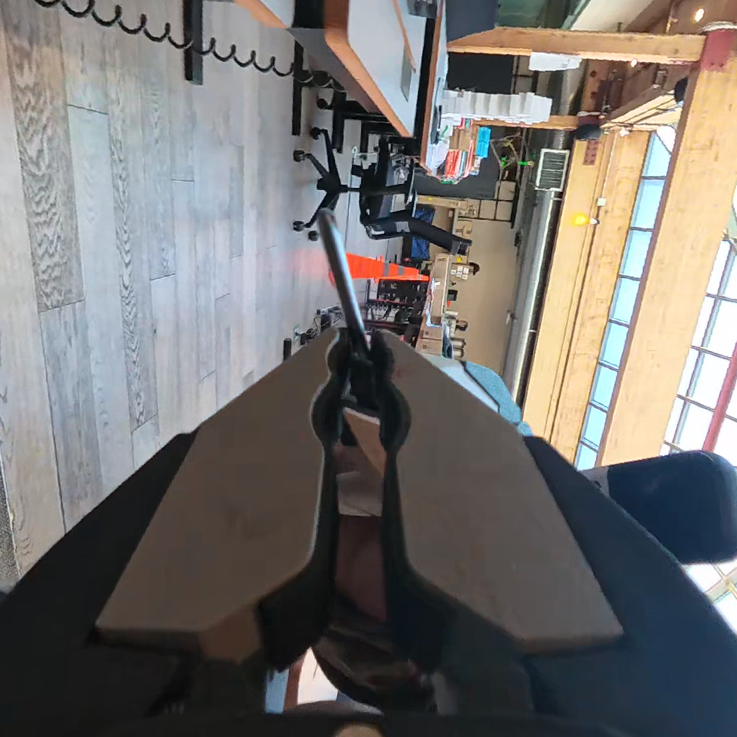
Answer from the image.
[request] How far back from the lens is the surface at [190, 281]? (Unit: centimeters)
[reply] About 197.2 cm from the camera.
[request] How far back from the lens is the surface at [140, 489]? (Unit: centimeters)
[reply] About 8.3 cm from the camera.
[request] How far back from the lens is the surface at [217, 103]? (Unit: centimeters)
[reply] About 202.9 cm from the camera.
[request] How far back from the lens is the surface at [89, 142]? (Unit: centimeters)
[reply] About 134.8 cm from the camera.
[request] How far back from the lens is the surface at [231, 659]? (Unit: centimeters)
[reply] About 6.4 cm from the camera.
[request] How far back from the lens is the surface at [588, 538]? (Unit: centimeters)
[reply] About 7.6 cm from the camera.
